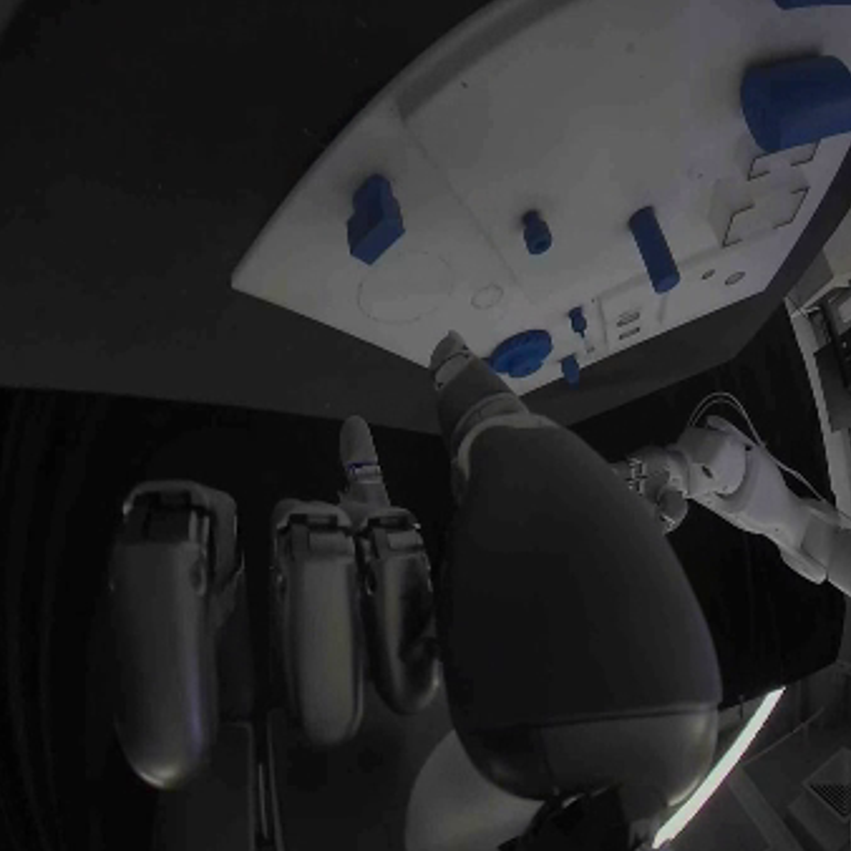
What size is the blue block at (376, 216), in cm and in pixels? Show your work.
Real span ≈ 3.1 cm
Edges: (376, 174), (376, 260)
Span in pixels = 260 - 174 = 86 px
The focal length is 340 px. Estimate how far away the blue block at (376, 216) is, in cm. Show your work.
Depth = focal length · real span / span in pixels = 340 · 3.1 / 86 = 12.3 cm
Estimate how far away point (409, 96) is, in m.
0.09
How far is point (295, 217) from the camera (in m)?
0.13
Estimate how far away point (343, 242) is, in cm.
15.2
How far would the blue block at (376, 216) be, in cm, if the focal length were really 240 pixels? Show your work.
Depth = focal length · real span / span in pixels = 240 · 3.1 / 86 = 8.7 cm
